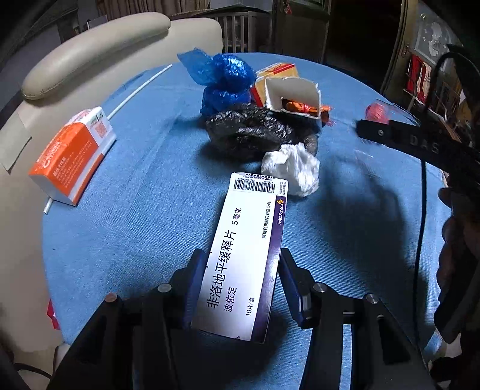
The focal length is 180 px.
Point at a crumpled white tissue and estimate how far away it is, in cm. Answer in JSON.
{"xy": [291, 168], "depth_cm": 14.3}
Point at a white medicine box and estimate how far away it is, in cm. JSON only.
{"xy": [243, 255], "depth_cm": 11.1}
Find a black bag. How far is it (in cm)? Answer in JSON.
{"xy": [252, 132], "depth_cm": 14.4}
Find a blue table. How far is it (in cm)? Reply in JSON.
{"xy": [135, 210], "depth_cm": 17.0}
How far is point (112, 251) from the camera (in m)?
0.146
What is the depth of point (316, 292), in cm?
7.4
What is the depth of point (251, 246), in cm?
11.4
